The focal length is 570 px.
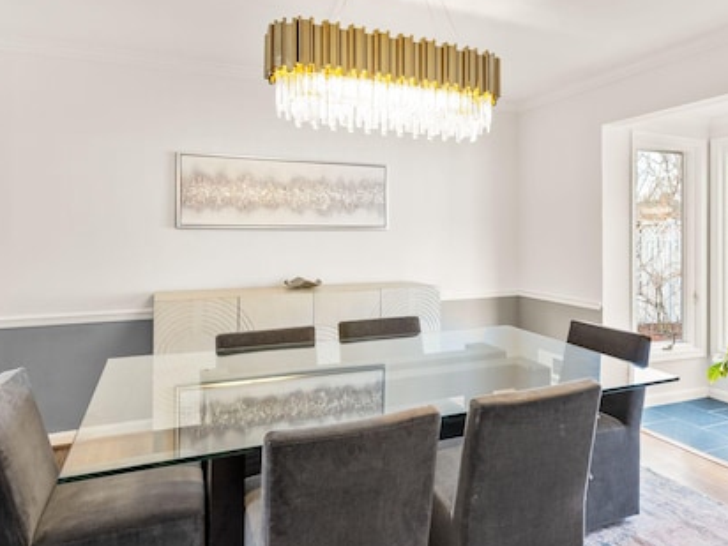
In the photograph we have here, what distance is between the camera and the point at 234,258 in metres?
3.98

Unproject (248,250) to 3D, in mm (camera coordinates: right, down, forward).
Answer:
(-800, -168, 4014)

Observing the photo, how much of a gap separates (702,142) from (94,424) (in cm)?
462

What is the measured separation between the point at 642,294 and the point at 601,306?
571mm

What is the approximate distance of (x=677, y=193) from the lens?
174 inches

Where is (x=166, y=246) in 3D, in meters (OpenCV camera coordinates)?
(-1.29, -0.18, 3.83)

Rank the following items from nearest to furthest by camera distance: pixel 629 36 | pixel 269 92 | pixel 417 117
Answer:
pixel 417 117
pixel 629 36
pixel 269 92

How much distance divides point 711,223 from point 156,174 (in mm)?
4233

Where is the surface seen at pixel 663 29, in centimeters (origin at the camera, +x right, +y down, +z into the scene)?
(170, -138, 303)

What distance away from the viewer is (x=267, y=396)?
7.08 ft

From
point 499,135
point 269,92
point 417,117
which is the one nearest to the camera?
point 417,117

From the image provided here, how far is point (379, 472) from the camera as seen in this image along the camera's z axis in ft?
4.88

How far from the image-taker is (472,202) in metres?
4.70

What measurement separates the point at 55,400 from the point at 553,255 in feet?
12.0

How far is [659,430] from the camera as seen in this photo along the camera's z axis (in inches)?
150

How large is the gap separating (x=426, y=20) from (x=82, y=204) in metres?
2.40

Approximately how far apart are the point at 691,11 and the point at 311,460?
2.92 meters

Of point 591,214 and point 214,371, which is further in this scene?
point 591,214

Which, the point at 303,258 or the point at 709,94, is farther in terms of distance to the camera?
the point at 303,258

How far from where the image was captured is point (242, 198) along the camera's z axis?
3962mm

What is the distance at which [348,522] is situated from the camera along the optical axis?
1.50m

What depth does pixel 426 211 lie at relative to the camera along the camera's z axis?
4.53 meters

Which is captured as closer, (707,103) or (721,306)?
(707,103)
